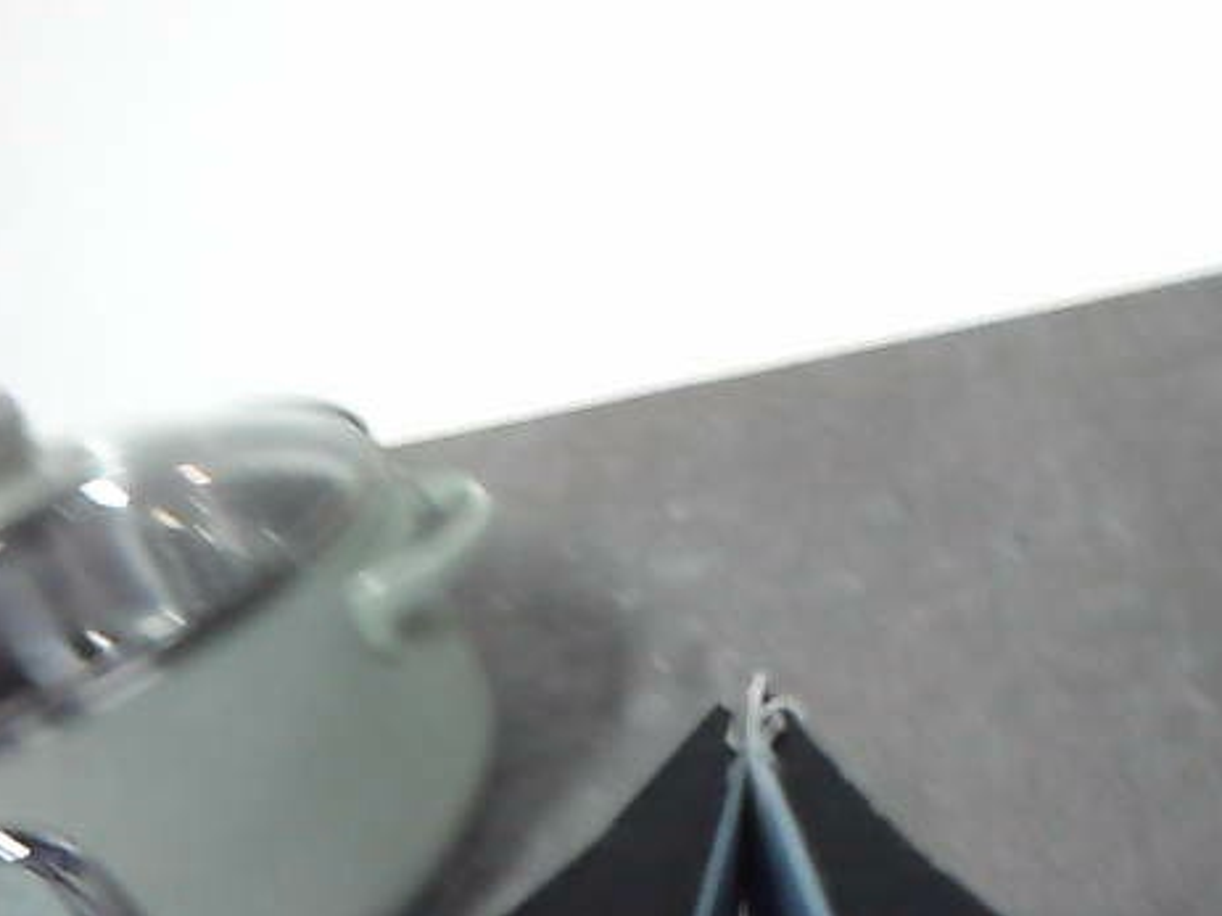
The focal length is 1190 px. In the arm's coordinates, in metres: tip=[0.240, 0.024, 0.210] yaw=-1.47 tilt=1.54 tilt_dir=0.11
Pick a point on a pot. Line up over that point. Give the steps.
Pot: pixel (209, 716)
Where the gripper would land: below the picture
Error right in the picture ≈ -0.168 m
Error up in the picture ≈ 0.162 m
Picture right, in the arm's axes = (cos(yaw), sin(yaw)) = (cos(-1.47), sin(-1.47)) = (0.101, -0.995)
Picture up, in the arm's axes = (-sin(yaw), cos(yaw)) = (0.995, 0.101)
Move = error right × picture right + error up × picture up = -0.168 × (0.101, -0.995) + 0.162 × (0.995, 0.101) = (0.144, 0.184) m
New position = tip + move = (0.240, 0.024) + (0.144, 0.184) = (0.384, 0.208) m
Length of the move = √(0.144² + 0.184²) = 0.234 m
Already lined up (within 0.02 m)? 0.234 ≥ 0.02, so no
